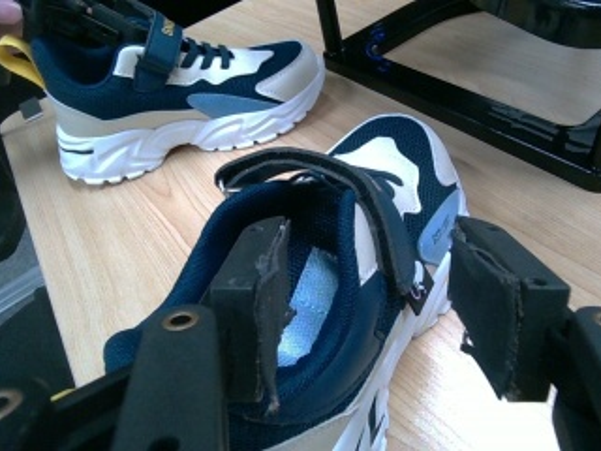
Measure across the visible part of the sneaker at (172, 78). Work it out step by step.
Physical span ≈ 18.9 cm
Edges: (56, 110), (304, 43)
Apparent span = √((304 - 56)² + (110 - 43)²) = 257 px
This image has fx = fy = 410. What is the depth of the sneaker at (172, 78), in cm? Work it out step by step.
Distance = focal length · physical span / apparent span = 410 · 18.9 / 257 = 30.2 cm
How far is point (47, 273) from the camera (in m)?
0.277
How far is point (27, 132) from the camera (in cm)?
42.5
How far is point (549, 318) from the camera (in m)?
0.071
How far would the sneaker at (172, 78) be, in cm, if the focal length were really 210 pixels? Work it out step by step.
Distance = focal length · physical span / apparent span = 210 · 18.9 / 257 = 15.4 cm
